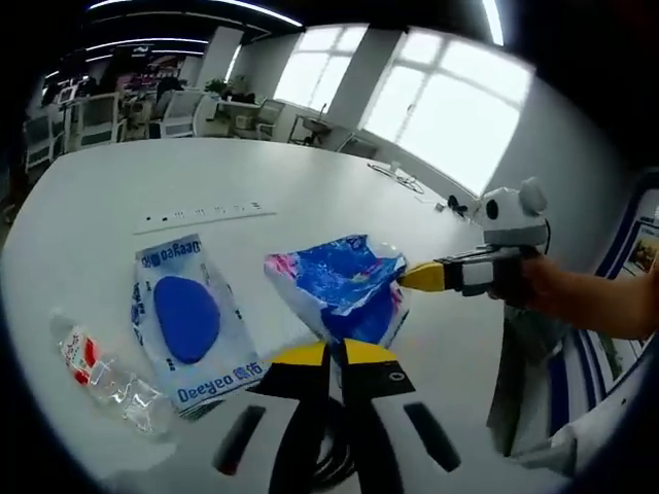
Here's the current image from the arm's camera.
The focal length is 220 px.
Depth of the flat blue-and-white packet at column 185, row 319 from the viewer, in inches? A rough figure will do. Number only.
7

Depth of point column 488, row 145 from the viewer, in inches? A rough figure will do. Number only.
64

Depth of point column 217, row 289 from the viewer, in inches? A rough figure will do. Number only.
9

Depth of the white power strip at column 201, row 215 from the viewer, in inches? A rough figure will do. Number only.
13

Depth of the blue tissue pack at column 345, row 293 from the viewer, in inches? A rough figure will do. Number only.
6

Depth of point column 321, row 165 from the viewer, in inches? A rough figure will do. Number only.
35

